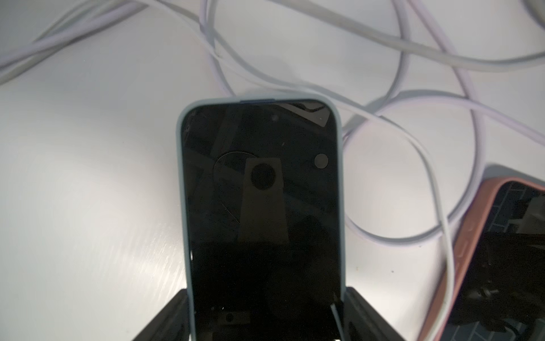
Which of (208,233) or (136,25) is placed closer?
(208,233)

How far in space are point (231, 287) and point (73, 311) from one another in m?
0.125

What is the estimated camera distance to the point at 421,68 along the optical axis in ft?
0.396

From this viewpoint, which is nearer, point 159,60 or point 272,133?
point 272,133

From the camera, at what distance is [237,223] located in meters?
0.081

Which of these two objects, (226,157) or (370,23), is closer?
(226,157)

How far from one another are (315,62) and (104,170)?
0.147m

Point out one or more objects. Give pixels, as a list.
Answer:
- blue-cased phone (259, 192)

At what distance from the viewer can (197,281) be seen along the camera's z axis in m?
0.080

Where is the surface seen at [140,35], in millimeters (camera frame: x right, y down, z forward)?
(-77, -81, 116)

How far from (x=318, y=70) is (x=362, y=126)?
43 mm

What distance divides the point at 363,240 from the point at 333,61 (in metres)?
0.109

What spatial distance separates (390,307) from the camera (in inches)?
4.98

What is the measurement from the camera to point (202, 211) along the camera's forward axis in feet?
0.263

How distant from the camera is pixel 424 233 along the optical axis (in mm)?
125

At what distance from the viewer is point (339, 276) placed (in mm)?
82

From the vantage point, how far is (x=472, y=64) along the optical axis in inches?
4.77

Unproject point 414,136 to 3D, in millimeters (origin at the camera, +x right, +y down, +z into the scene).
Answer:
(94, -25, 122)
